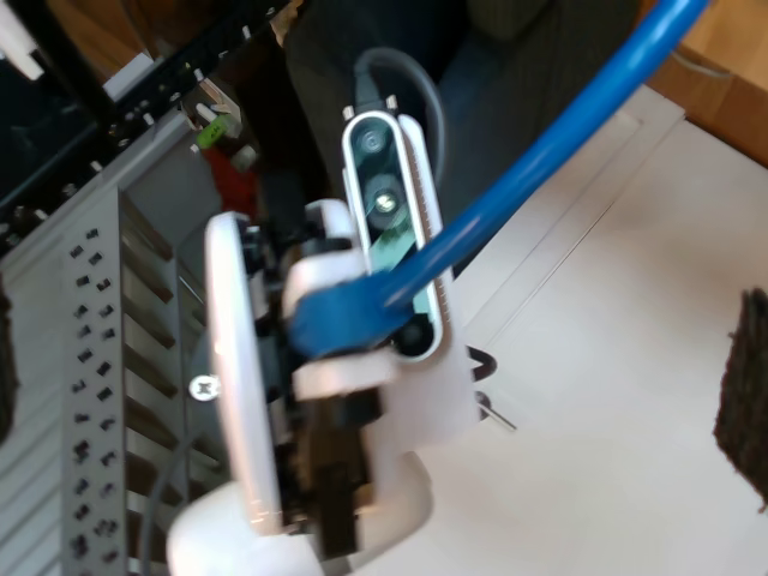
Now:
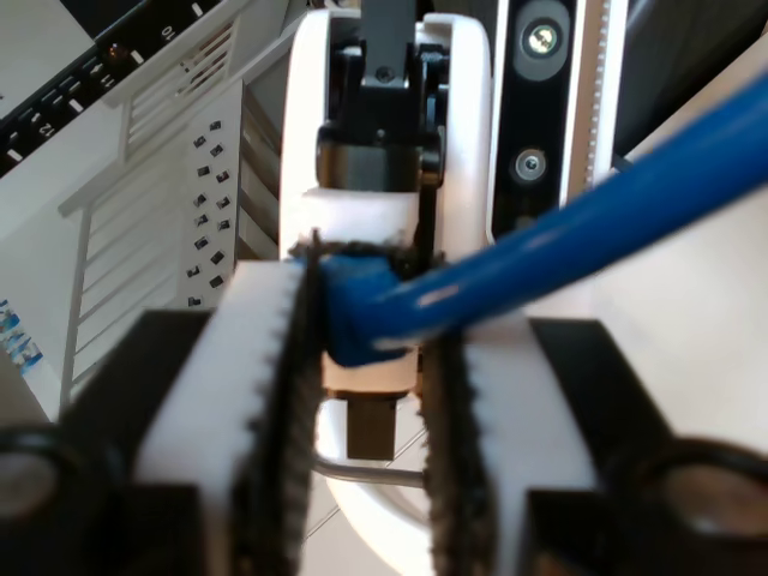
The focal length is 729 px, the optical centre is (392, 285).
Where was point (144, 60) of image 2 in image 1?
[48, 216]
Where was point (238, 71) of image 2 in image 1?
[112, 178]
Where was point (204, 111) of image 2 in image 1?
[79, 220]
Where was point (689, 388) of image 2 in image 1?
[583, 442]
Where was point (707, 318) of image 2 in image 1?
[589, 374]
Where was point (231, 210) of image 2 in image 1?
[115, 318]
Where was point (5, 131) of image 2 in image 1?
out of view
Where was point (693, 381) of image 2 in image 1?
[585, 434]
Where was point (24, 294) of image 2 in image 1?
out of view
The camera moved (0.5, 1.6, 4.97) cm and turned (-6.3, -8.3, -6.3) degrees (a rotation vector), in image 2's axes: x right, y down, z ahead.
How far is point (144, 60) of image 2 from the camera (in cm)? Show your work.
In image 1: (48, 216)
Lens distortion: small
With the camera's turn undone = (48, 216) rotated by (6.3, 8.3, 6.3) degrees = (178, 109)
Disparity in y = 109 − 60 = 49 px
Pixels from centre = 109 − 285 = -176 px
Depth = (focal length × move down − pixels from centre × move ahead) ÷ disparity = (729 × 1.6 − (-176) × 4.97) ÷ 49 = (1166.4 − (-874.72)) ÷ 49 = 2041.12 ÷ 49 = 41.7 cm
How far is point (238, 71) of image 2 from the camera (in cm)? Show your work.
In image 1: (112, 178)
Lens distortion: small
With the camera's turn undone = (112, 178) rotated by (6.3, 8.3, 6.3) degrees = (240, 77)
Disparity in y = 77 − 71 = 6 px, too small to triangulate
Estimated depth ≈ 366.2 cm
